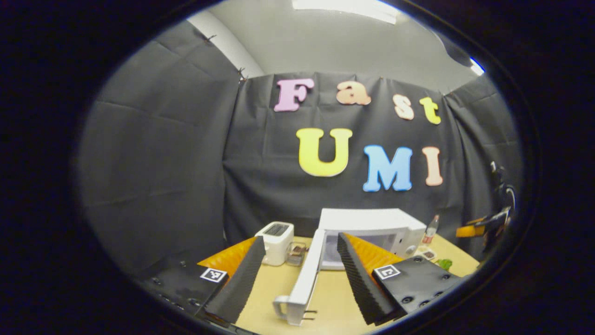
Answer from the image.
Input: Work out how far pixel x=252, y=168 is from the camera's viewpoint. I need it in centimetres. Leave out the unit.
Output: 92.1
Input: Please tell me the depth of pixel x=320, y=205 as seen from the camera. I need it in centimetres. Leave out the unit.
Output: 86.2
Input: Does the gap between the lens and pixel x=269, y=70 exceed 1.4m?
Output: yes
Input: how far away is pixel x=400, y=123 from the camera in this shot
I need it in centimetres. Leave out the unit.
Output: 81.7
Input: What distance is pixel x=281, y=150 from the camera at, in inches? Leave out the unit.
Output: 36.3
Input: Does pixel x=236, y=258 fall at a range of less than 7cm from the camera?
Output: no
